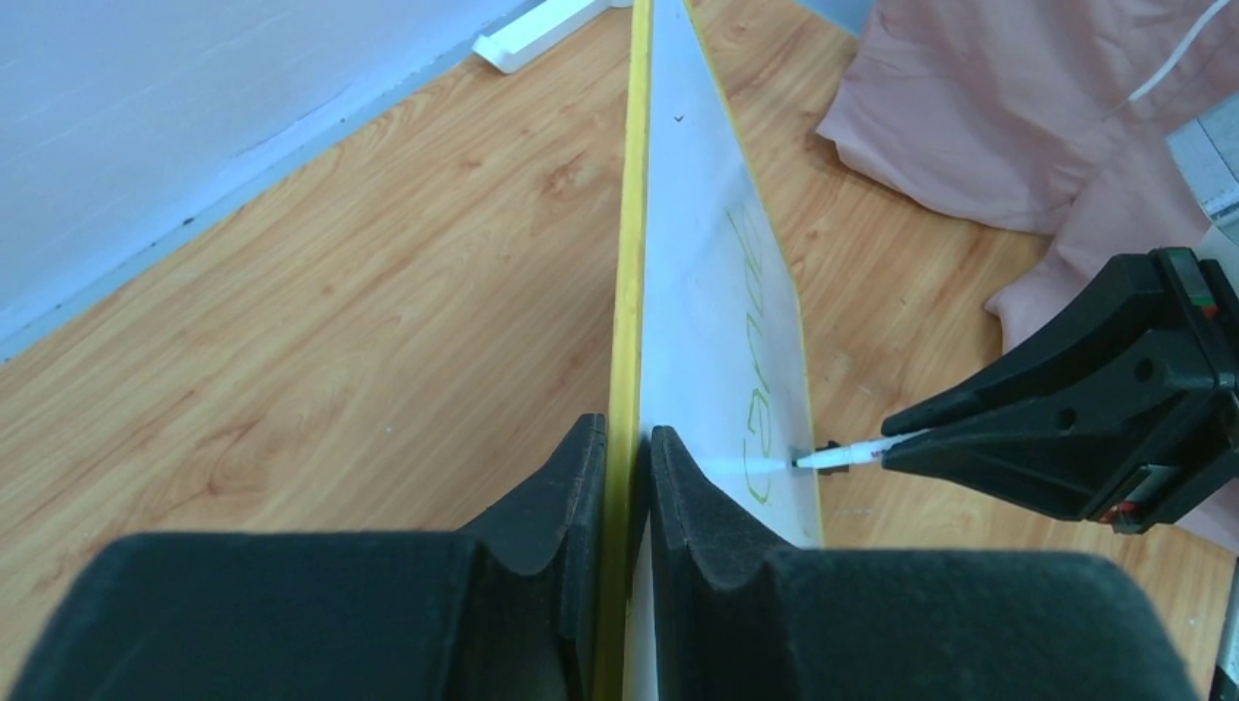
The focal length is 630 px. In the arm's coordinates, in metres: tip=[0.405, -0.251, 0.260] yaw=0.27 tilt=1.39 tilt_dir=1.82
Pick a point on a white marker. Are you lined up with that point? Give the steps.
White marker: pixel (858, 453)
Where the gripper would land if lowered vertically: (627, 435)
Gap right in the image ≈ 0.122 m
Gap up in the image ≈ 0.051 m (measured in the arm's xy plane; from this camera angle, the point appears below the landing spot)
Image right, in the arm's axes = (cos(yaw), sin(yaw)) = (cos(0.27), sin(0.27)) = (0.964, 0.267)
Image up, in the arm's axes = (-sin(yaw), cos(yaw)) = (-0.267, 0.964)
Move = gap right * image right + gap up * image up = 0.122 * (0.964, 0.267) + 0.051 * (-0.267, 0.964) = (0.104, 0.082) m
Goal = tip + move = (0.405, -0.251) + (0.104, 0.082) = (0.509, -0.169) m
Length of the move = sqrt(0.104^2 + 0.082^2) = 0.132 m
Lined up (within 0.02 m)? 0.132 >= 0.02, so no
